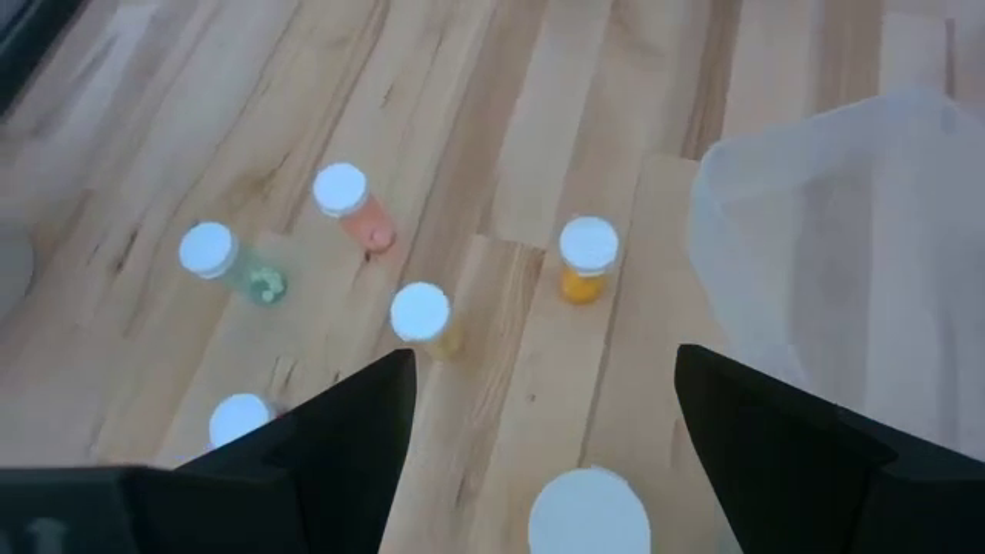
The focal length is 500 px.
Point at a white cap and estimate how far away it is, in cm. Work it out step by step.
Pixel: (590, 513)
Edge pixels: (531, 510), (644, 510)
Apparent span = 644 - 531 = 113 px
Actual span ≈ 4.1 cm
Depth = focal length · actual span / apparent span = 500 · 4.1 / 113 = 18.1 cm
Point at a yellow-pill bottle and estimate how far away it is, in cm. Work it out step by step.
Pixel: (590, 237)
Edge pixels: (564, 260), (614, 260)
Apparent span = 614 - 564 = 50 px
Actual span ≈ 2.2 cm
Depth = focal length · actual span / apparent span = 500 · 2.2 / 50 = 22.0 cm
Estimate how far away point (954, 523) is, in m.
0.05
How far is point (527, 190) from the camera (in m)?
0.30
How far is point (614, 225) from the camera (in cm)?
29.3
